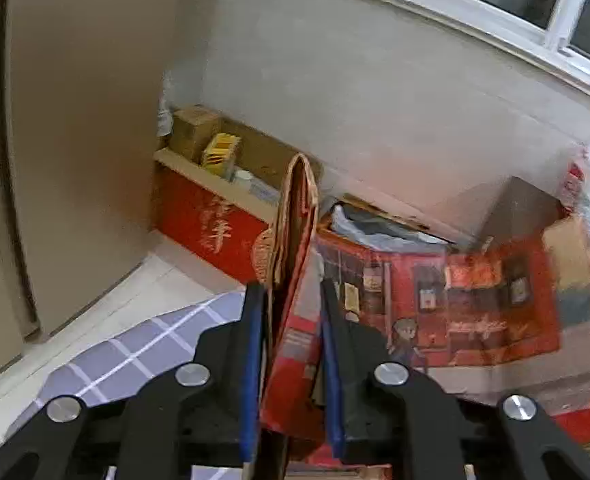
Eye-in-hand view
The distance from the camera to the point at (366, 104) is 1125 millimeters.
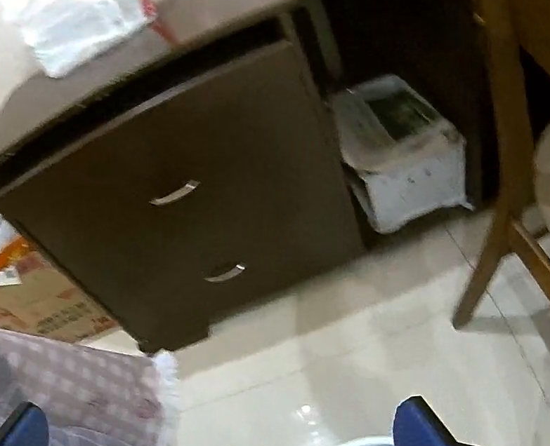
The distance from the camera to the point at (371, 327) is 893 millimeters.
